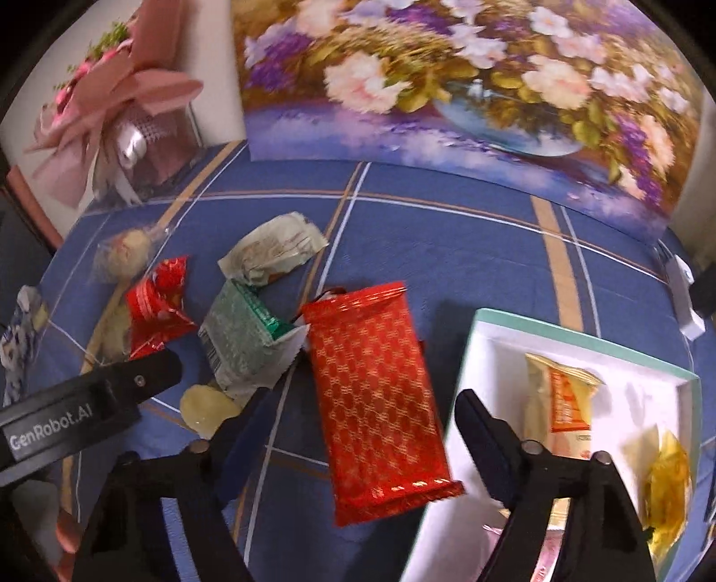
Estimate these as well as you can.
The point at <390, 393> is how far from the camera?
126 mm.
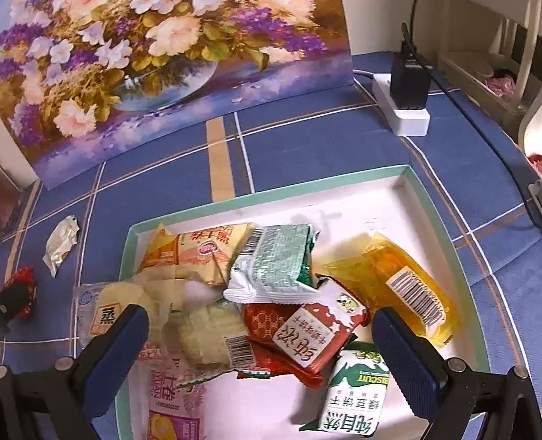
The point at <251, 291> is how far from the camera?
193 mm.
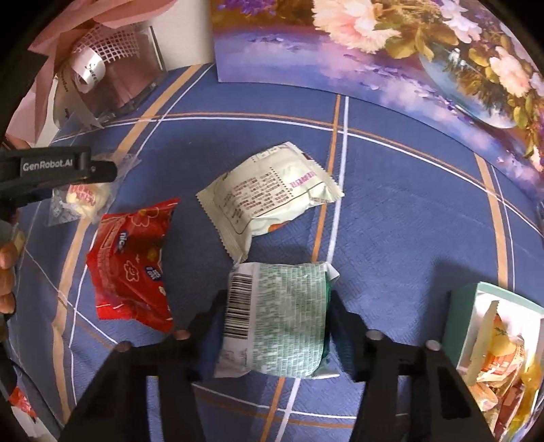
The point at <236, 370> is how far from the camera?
95 mm.
